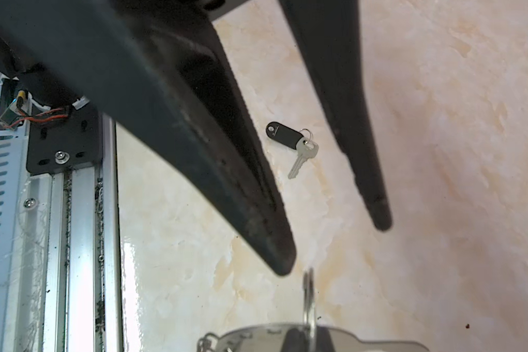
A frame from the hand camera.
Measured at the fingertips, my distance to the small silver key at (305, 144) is 31.9 cm.
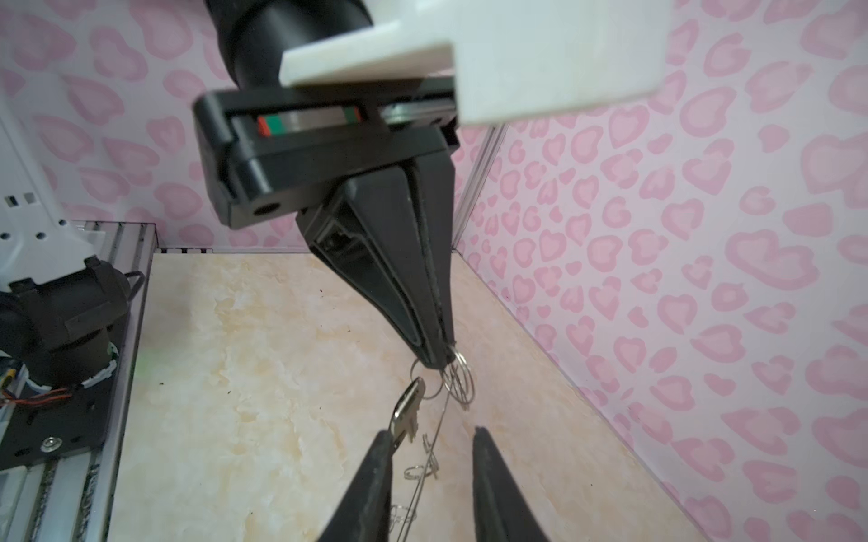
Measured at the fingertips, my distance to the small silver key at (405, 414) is 4.3 cm.
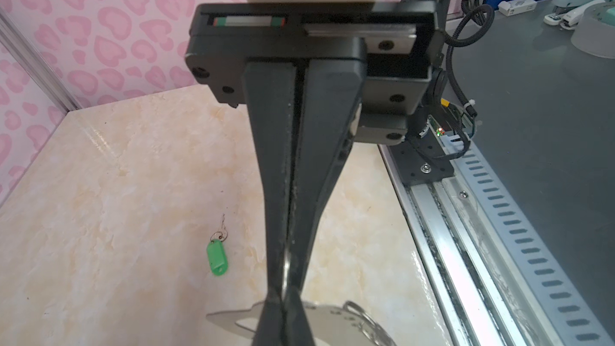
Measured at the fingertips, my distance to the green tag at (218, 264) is 31.5 cm.
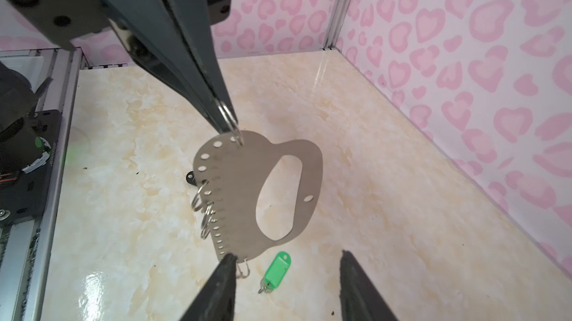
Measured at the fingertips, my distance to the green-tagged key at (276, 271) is 25.1 cm.
